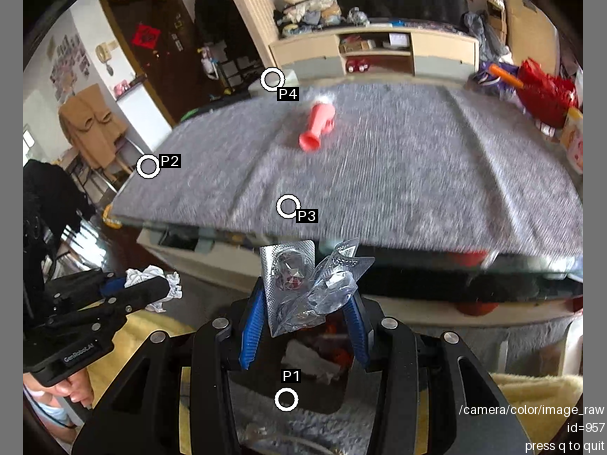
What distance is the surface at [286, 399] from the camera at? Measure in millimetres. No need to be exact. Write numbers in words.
Three hundred sixty-seven millimetres
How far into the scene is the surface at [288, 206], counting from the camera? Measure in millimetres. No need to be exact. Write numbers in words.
Two hundred thirty millimetres
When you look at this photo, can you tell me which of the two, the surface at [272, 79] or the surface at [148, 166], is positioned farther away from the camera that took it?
The surface at [272, 79]
